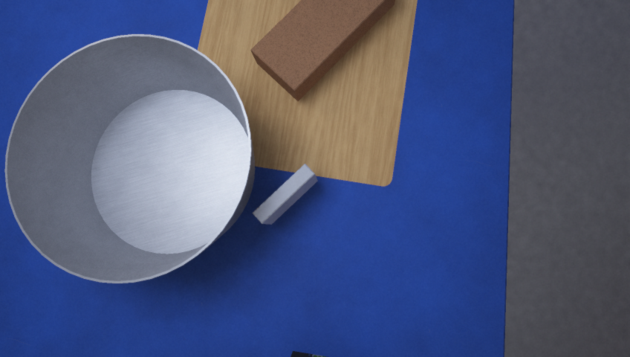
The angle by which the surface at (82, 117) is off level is 79 degrees.
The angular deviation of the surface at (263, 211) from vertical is 90 degrees.
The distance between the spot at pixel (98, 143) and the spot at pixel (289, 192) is 0.195 m.
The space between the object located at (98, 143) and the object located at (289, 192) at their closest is 0.010 m.
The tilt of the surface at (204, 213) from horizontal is 0 degrees.
